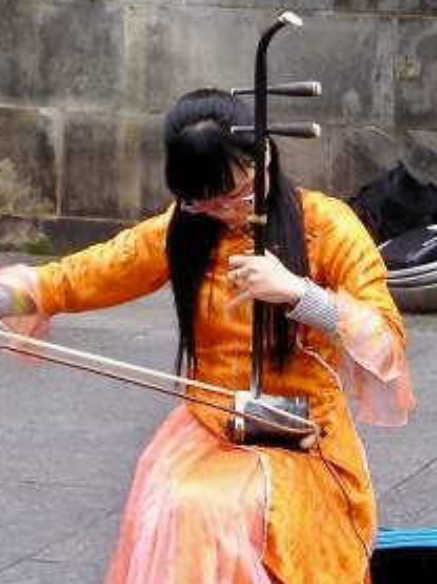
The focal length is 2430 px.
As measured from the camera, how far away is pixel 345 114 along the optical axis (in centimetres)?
1223

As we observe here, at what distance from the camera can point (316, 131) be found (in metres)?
4.76

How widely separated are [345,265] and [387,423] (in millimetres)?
348

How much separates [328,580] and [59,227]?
790cm

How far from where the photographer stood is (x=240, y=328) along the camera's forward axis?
521 centimetres

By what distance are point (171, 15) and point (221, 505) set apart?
7.77 metres

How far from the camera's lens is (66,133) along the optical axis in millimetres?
12807

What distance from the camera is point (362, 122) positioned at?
40.1 feet

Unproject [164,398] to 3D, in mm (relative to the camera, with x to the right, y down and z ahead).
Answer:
(-212, 419, 9579)

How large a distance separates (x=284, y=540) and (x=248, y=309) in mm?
531

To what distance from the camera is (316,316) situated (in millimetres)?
4945

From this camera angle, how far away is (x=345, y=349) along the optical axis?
5.02 metres

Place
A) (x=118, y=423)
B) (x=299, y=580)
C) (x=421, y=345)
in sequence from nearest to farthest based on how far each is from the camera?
(x=299, y=580) < (x=118, y=423) < (x=421, y=345)

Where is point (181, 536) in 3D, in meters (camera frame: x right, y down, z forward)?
(-0.08, 0.50, 4.94)

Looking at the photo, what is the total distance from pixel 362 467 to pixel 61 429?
3.92m

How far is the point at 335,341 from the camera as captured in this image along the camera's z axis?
199 inches

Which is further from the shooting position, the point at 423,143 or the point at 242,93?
the point at 423,143

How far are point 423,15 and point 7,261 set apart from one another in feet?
8.53

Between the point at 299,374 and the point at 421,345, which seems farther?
the point at 421,345

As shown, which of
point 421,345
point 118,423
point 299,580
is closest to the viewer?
point 299,580

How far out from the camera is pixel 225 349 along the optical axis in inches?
207

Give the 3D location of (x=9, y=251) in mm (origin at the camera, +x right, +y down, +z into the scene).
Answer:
(-1120, -219, 13026)
